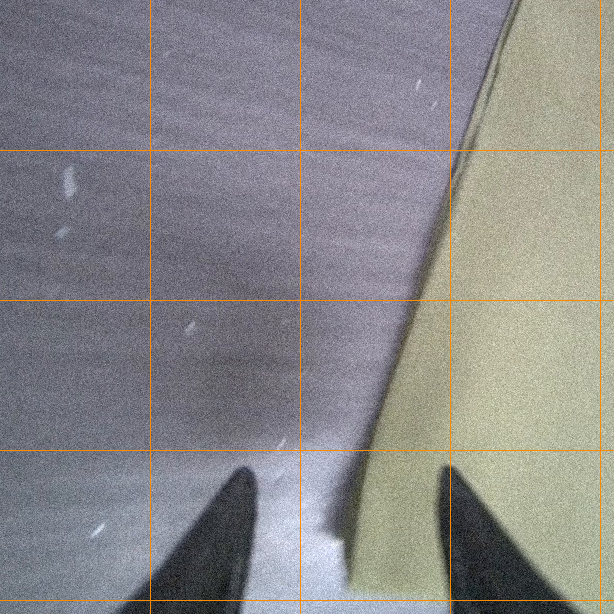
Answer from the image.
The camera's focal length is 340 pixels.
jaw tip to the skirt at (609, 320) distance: 19.2cm
